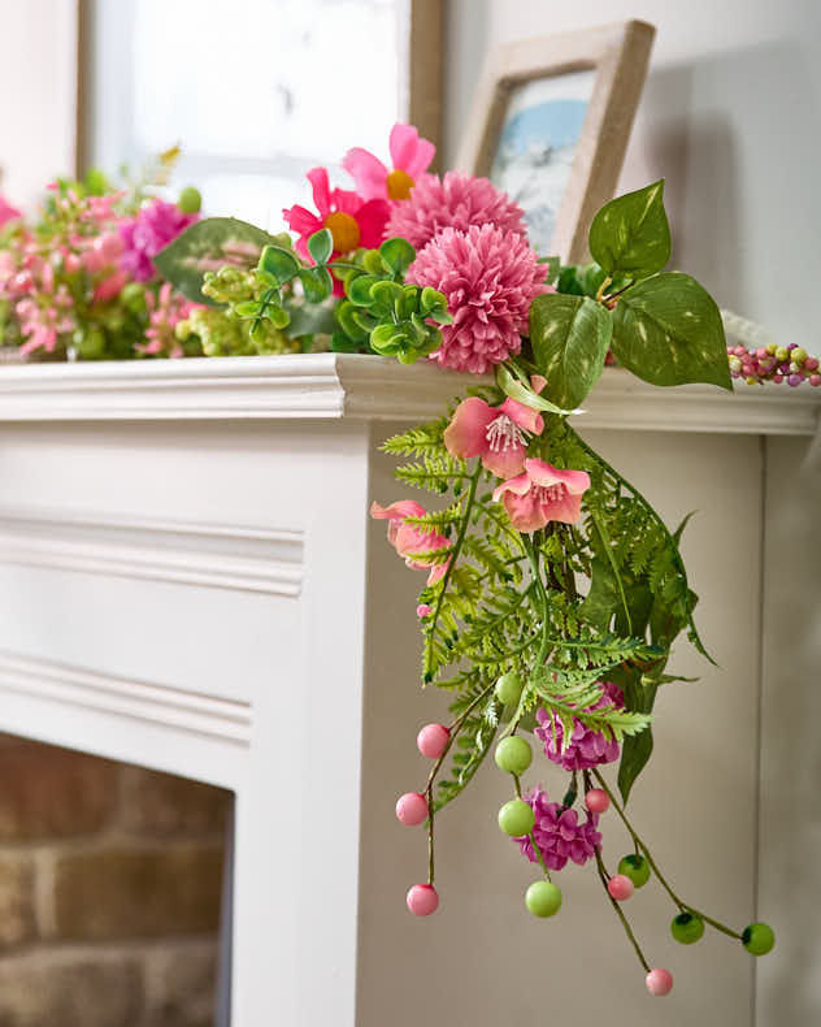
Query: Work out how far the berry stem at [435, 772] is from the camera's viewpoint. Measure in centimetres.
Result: I'd say 90.8 centimetres.
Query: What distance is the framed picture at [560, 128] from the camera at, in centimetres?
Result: That's 122.7 centimetres.
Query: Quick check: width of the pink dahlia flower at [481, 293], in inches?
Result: Maybe 2.8 inches.
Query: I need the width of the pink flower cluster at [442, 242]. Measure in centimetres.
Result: My estimate is 12.4 centimetres.
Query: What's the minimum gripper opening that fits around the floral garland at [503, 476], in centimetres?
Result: About 22.4 centimetres, judging by the image.
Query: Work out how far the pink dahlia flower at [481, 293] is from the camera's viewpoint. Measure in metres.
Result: About 0.930 metres.
